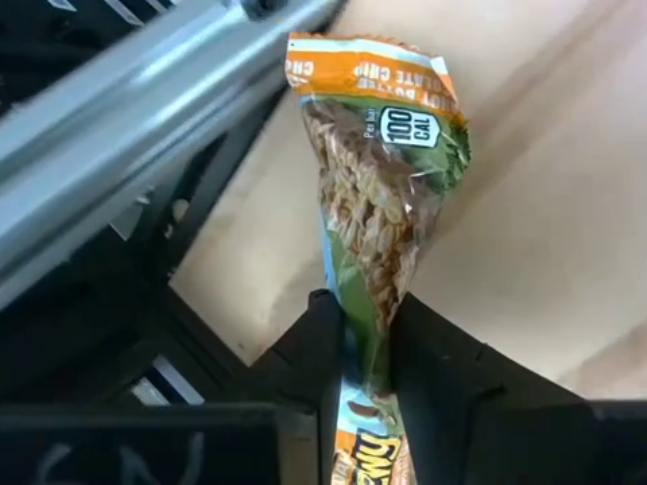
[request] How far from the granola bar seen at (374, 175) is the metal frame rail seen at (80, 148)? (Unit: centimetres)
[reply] 5.4 cm.
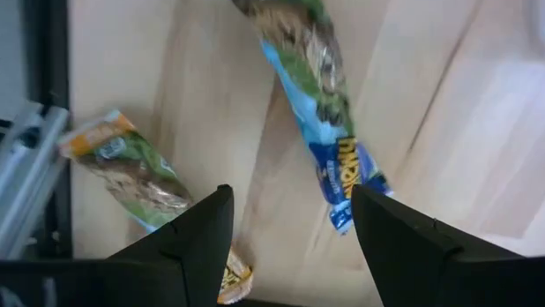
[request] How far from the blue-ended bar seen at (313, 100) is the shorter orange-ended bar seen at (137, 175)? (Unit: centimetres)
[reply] 8.8 cm.
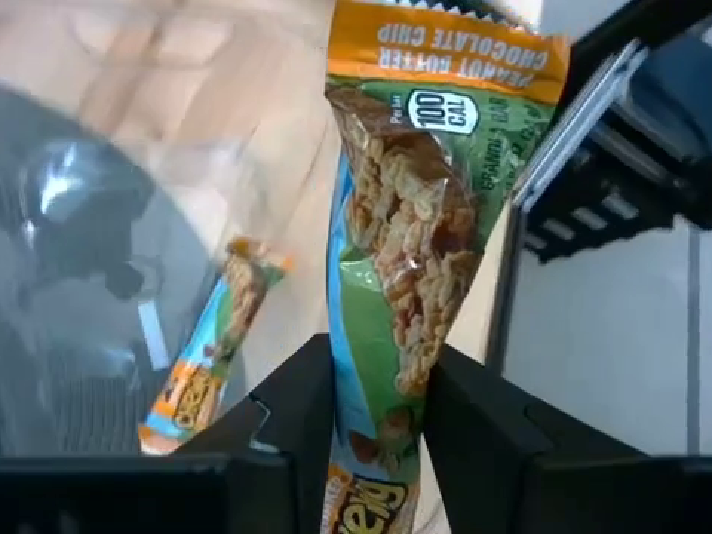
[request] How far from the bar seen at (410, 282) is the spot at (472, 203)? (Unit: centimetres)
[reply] 1.6 cm.
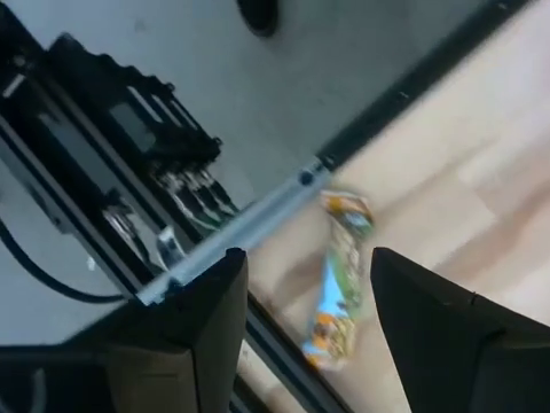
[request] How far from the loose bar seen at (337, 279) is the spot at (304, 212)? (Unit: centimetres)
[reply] 5.4 cm.
